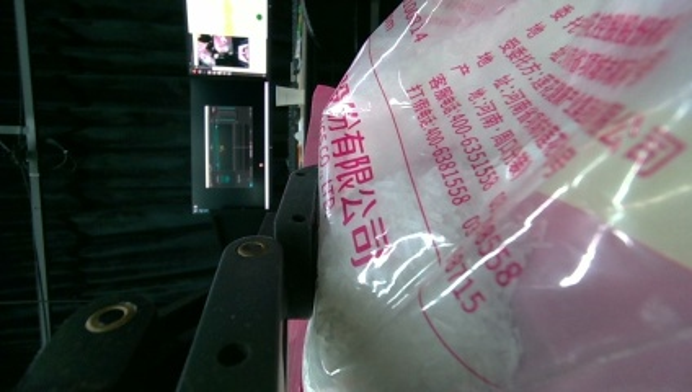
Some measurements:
Prompt: From the camera, how far is the surface at <39, 191>? Give it in m.
Response: About 1.76 m.

Prompt: Tell me how far into the scene the surface at <150, 115> sits, measured from the camera. Give it in m.
Response: 1.76 m from the camera.

Prompt: distance from camera to the surface at <110, 59>? Give it in m.
Response: Estimated at 1.70 m.

Prompt: Measure how much further back the surface at <196, 222> is relative to the surface at <416, 361>. Give it in m.
Response: Around 1.82 m, I think.

Prompt: What's the as-the-crow-flies distance from the surface at <39, 191> to the surface at <585, 368>? Give it in m.
Response: Somewhere around 2.32 m.

Prompt: What's the camera depth reading for the surface at <338, 232>? Give it in m.
Response: About 0.09 m from the camera.

Prompt: Straight-line distance, the surface at <196, 222> to the surface at <338, 232>? Give it in m.
Response: Around 1.97 m, point to point.

Prompt: Find the depth of the surface at <585, 368>. Give it in m.
Response: Somewhere near 0.07 m.

